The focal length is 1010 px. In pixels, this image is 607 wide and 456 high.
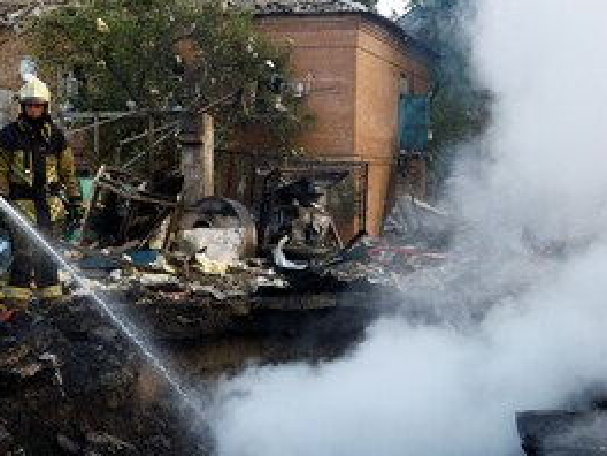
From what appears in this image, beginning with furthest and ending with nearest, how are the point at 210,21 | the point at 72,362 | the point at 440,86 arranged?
1. the point at 440,86
2. the point at 210,21
3. the point at 72,362

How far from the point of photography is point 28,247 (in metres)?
7.90

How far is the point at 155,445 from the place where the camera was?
650 cm

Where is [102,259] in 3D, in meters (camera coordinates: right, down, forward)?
(-2.17, 0.34, 10.89)

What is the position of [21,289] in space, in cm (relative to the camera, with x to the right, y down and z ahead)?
(-213, 46, 764)

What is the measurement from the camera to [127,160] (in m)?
19.9

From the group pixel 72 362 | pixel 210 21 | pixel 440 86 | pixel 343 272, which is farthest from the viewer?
pixel 440 86

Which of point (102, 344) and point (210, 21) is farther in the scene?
point (210, 21)

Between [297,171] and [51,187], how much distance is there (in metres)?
10.1

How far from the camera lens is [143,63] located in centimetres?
2038

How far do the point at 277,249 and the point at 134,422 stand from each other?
636 cm

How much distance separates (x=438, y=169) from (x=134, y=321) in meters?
15.9

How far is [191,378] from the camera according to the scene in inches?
300

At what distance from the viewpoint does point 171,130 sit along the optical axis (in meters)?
19.3

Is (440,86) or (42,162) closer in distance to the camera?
(42,162)

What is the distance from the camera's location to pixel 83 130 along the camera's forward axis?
1956cm

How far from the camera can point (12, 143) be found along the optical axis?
7950 mm

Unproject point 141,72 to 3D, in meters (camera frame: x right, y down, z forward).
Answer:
(-3.22, -3.05, 20.41)

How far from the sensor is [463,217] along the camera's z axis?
15.2 metres

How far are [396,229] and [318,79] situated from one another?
4.90 meters

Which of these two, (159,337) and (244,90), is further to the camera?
(244,90)

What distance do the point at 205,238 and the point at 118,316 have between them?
16.5ft

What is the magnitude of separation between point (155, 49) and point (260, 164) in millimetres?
3088
